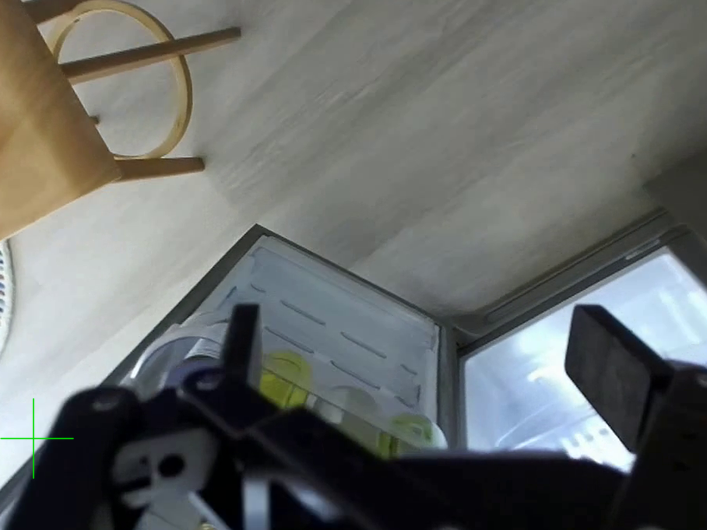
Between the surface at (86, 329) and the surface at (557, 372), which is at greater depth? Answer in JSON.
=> {"value": "surface at (86, 329)"}
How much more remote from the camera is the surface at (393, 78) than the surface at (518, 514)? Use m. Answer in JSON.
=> {"value_m": 1.15}
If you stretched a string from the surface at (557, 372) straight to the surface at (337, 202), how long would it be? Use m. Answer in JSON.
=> {"value_m": 0.60}
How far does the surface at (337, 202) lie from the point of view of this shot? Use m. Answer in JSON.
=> {"value_m": 1.36}
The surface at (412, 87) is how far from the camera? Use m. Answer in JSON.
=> {"value_m": 1.24}
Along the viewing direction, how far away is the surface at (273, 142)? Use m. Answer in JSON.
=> {"value_m": 1.33}
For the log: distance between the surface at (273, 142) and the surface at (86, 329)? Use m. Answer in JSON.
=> {"value_m": 0.81}
